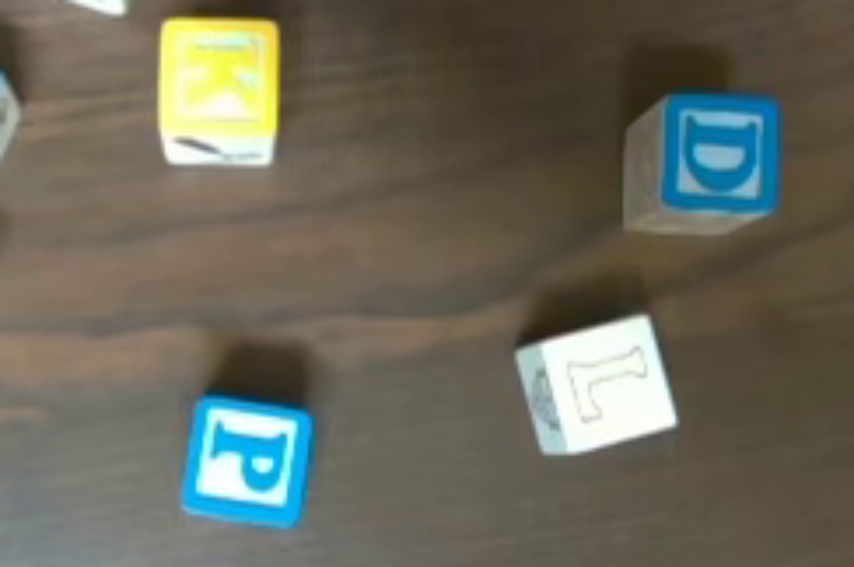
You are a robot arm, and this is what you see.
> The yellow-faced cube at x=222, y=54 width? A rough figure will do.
Approximately 3 cm.
